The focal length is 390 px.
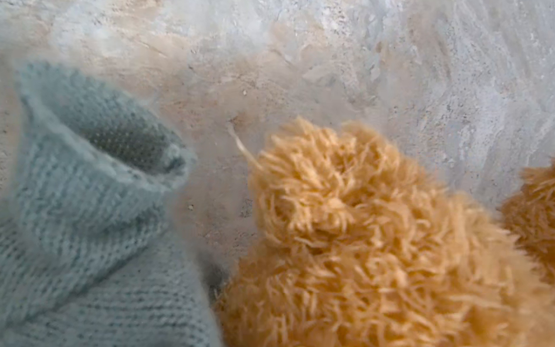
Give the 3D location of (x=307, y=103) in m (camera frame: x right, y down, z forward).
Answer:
(0.012, -0.029, 0.198)

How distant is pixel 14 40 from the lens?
13.2 centimetres

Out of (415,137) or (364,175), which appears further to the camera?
(415,137)

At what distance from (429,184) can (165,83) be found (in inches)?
4.17

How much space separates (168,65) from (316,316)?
116 mm

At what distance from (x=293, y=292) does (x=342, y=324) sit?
12 millimetres

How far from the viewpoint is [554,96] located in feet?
1.057

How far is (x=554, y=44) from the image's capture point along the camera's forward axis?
1.065 feet

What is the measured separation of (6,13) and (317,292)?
0.132 meters

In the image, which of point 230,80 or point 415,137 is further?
point 415,137

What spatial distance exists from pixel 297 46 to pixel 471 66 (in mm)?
130

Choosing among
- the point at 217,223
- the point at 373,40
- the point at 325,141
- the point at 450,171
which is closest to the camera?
the point at 325,141

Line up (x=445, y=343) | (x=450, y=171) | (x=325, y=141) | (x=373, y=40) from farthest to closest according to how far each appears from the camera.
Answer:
(x=450, y=171), (x=373, y=40), (x=325, y=141), (x=445, y=343)

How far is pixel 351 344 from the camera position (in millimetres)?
79

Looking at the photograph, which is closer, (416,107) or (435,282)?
(435,282)

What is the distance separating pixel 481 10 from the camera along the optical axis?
28.0 cm

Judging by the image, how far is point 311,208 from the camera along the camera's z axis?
0.309 ft

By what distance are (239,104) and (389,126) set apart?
91 millimetres

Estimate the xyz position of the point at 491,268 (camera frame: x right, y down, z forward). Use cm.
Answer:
(4.7, 2.1, 9.3)

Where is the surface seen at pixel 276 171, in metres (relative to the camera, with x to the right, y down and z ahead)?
(-0.001, 0.000, 0.099)

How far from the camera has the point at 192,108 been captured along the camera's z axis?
16.5 cm

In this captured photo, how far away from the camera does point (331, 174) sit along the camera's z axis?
0.328ft

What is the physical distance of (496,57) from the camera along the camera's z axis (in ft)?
0.935
